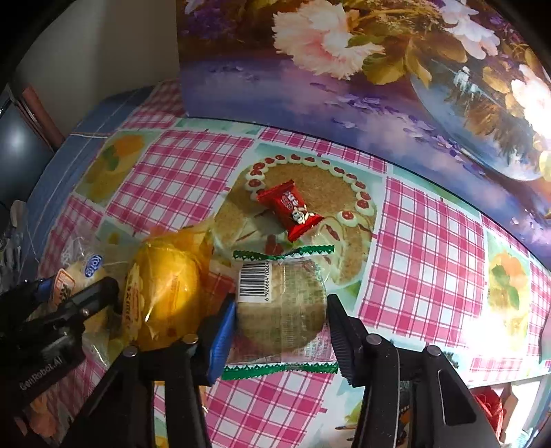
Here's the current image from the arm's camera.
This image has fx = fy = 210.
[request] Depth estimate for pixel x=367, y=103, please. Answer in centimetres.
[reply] 13.6 cm
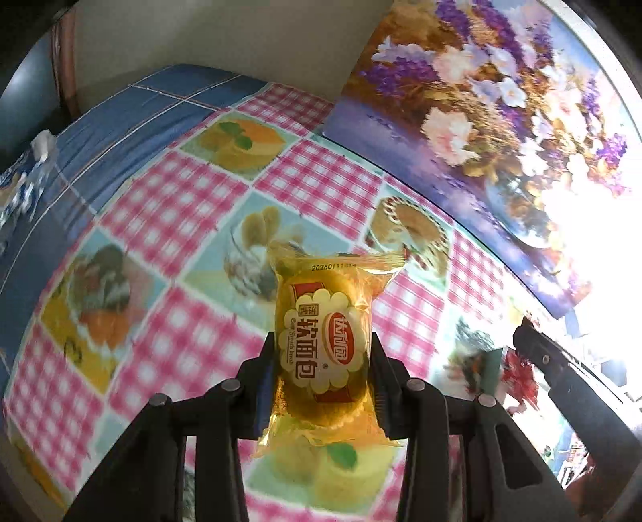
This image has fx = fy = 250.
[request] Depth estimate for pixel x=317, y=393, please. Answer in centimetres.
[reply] 8.9 cm
